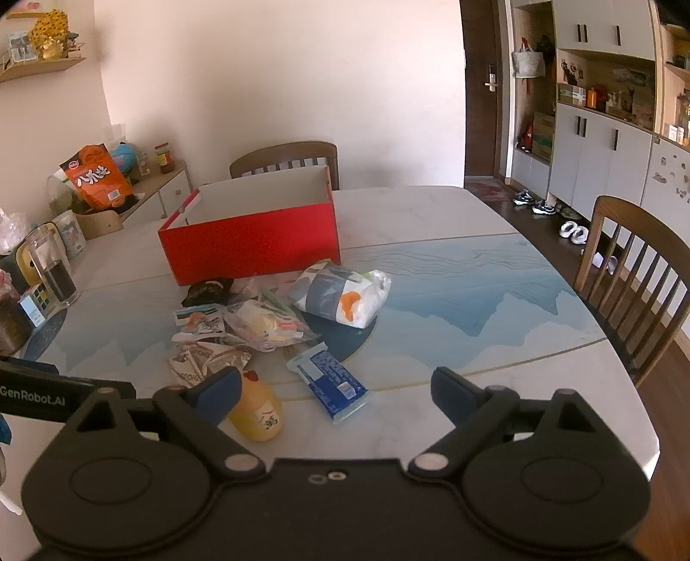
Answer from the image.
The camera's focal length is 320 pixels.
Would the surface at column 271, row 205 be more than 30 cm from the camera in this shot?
Yes
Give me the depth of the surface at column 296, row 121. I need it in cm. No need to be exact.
122 cm
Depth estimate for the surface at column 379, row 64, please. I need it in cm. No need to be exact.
107 cm
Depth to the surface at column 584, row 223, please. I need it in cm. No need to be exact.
191 cm
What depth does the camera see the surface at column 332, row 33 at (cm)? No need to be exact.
98 cm
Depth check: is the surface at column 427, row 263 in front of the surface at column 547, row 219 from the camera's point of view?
Yes
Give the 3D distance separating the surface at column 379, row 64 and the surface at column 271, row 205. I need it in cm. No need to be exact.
93 cm
